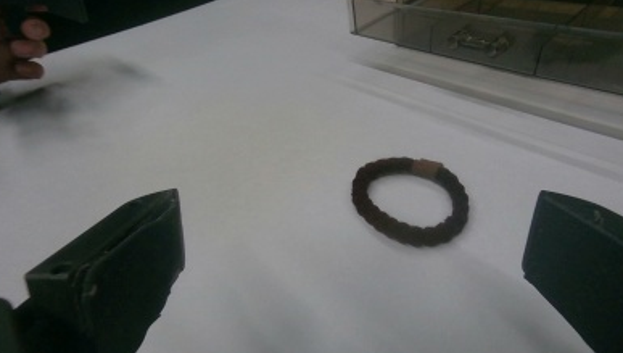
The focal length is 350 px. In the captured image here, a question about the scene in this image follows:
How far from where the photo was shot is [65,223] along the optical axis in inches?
8.51

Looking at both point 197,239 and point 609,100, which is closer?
point 197,239

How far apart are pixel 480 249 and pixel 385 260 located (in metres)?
0.044

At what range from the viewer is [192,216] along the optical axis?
0.670 feet

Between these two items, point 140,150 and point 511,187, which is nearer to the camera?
point 511,187

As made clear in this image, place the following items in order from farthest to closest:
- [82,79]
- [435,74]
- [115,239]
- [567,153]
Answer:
[82,79]
[435,74]
[567,153]
[115,239]

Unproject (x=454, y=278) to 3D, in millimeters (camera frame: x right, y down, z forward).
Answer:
(63, 44, 151)

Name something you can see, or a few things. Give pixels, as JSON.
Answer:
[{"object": "dark braided ring-shaped hair tie", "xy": [409, 202]}]

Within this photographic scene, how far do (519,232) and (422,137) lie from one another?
0.292ft

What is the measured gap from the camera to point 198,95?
0.327 meters

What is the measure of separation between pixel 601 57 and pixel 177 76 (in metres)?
0.350

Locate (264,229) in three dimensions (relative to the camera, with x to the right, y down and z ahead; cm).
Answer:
(-2.5, 2.9, 18.9)

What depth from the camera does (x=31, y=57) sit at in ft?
1.127

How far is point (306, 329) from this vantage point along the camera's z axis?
14.3 centimetres

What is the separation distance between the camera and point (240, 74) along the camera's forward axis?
1.149ft

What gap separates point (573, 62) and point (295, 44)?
0.900ft

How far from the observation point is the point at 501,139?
0.219m

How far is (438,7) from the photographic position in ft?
0.957
